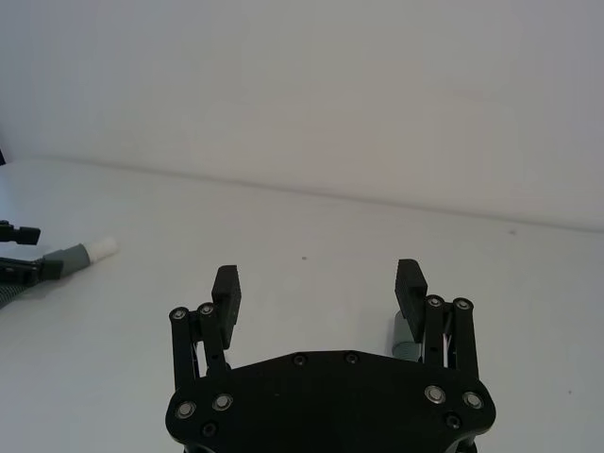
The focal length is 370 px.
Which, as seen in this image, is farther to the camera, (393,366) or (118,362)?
(118,362)

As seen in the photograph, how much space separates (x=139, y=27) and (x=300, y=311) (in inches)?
17.64

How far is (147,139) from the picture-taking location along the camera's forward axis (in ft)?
1.969

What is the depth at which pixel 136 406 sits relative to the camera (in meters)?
0.255

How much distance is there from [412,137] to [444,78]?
7.4 cm

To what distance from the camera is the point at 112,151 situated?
63.8 centimetres

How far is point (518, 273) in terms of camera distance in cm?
38.1

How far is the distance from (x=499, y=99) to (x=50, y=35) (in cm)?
63.3

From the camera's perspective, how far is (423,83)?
0.416m

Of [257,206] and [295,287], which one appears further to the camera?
[257,206]

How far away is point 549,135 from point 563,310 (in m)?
0.193

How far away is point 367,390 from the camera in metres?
0.109

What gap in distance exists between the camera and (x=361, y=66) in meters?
0.428

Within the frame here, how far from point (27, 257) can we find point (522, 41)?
1.924 ft

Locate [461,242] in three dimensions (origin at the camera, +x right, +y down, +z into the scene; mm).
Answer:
(180, 18, 422)

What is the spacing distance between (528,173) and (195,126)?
454 mm

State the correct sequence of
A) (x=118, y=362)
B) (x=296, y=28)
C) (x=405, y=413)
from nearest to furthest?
1. (x=405, y=413)
2. (x=118, y=362)
3. (x=296, y=28)

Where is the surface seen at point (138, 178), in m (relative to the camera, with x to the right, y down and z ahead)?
(-0.268, -0.076, 0.598)

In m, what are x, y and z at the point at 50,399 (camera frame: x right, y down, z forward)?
(-0.180, 0.124, 0.262)

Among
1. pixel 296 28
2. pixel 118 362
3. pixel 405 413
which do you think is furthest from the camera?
pixel 296 28

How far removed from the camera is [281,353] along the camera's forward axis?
0.292 metres

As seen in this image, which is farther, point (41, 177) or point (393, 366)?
point (41, 177)

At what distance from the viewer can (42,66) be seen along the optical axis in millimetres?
594
